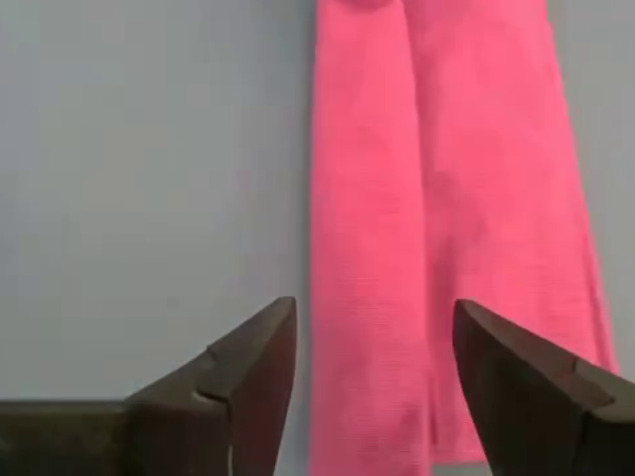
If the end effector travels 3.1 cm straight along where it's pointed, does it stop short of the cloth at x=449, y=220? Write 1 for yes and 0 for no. 1
